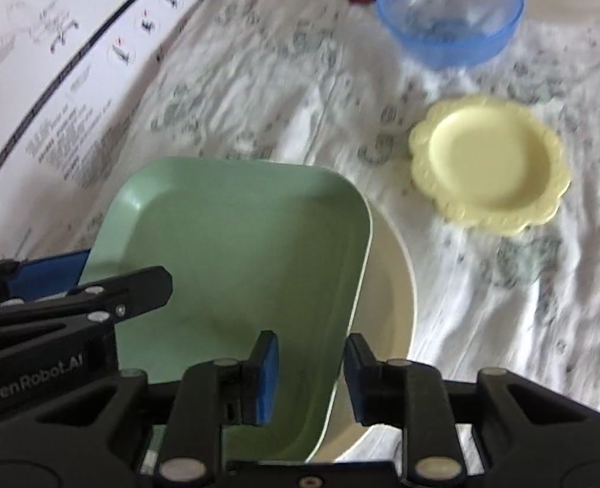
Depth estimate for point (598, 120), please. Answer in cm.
23.2 centimeters
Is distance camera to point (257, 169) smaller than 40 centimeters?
yes
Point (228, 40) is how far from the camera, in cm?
37.2 centimeters
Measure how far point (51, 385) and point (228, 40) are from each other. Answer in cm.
35.3 centimeters
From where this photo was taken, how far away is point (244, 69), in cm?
34.1 centimeters
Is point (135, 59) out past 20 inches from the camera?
no
